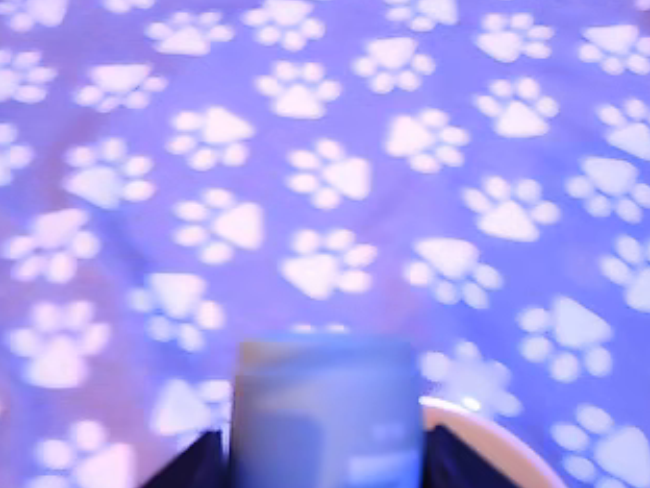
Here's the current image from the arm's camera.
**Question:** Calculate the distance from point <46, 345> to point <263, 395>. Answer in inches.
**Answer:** That's roughly 8.1 inches.

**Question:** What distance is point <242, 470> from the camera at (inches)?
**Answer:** It's about 4.7 inches away.

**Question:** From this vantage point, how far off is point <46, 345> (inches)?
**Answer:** Point <46, 345> sits about 12.1 inches away.

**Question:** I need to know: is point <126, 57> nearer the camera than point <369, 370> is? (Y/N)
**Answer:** N

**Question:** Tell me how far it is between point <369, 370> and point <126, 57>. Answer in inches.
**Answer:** Just about 11.6 inches.

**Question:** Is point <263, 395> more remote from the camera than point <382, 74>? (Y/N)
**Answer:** N

